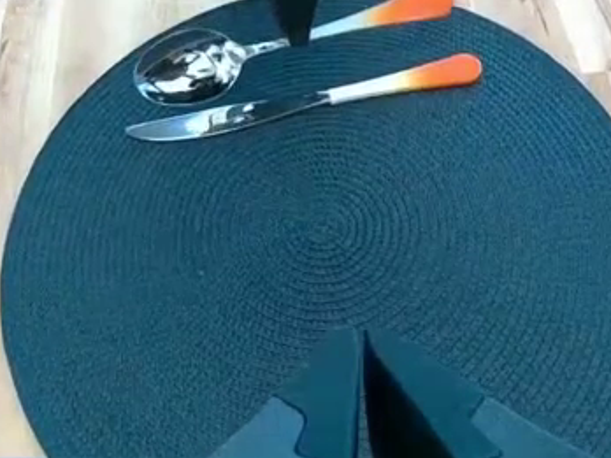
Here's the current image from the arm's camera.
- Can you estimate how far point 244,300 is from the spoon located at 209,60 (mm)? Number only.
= 177
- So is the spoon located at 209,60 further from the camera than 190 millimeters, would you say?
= yes
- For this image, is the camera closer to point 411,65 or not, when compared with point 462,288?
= no
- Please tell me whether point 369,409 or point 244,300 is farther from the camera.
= point 244,300
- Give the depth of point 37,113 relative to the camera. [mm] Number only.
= 390
